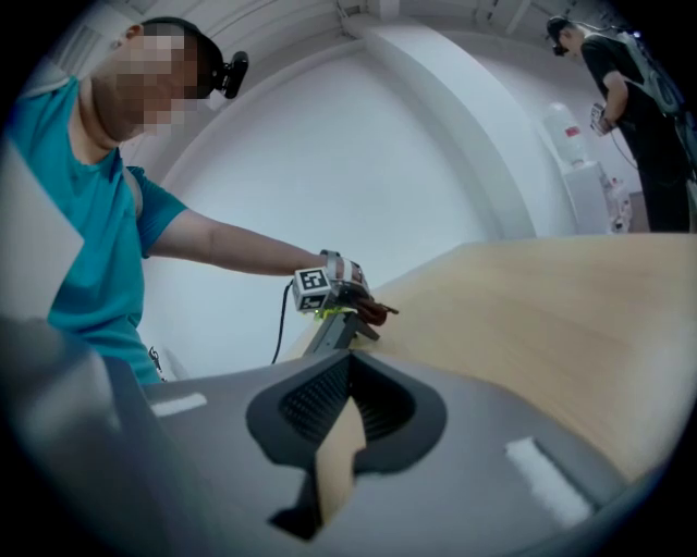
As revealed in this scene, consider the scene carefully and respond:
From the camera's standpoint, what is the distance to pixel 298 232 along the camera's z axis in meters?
0.920

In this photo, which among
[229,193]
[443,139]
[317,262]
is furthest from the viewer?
[229,193]

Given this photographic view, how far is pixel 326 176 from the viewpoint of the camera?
0.856 m

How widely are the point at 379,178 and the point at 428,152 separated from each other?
342 mm

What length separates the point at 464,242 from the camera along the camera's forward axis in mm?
818

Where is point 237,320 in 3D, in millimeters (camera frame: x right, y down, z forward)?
(-828, 344, 1064)

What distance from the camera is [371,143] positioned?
0.798 metres

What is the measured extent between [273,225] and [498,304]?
1069mm

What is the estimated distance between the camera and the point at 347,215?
876 mm

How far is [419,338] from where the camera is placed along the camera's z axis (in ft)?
0.983

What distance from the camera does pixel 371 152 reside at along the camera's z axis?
31.79 inches

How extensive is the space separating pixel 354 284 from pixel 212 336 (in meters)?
1.498

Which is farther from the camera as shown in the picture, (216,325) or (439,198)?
(216,325)

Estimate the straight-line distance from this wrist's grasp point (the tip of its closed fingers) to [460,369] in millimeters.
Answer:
197

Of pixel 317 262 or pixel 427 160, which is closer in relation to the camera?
pixel 317 262

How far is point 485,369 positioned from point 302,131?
131.5 cm

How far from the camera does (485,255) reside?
1.591ft

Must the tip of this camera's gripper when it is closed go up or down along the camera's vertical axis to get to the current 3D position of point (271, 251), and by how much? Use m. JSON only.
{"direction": "up", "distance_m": 0.103}

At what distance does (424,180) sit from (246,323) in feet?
4.859

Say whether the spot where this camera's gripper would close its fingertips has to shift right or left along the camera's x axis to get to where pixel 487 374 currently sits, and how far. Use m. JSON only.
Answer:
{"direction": "right", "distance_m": 0.181}

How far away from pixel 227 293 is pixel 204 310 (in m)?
0.367

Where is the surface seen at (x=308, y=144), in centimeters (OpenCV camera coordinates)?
(-24.8, -79.3, 83.5)

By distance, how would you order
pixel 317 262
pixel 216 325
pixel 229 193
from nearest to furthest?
pixel 317 262, pixel 229 193, pixel 216 325

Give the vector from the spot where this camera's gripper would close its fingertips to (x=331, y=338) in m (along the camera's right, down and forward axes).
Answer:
(-0.031, 0.084, 0.226)

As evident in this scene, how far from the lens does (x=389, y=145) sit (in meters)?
0.788

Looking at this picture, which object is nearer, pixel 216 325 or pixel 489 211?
pixel 489 211

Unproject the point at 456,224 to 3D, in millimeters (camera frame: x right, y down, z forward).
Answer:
(603, -278, 811)
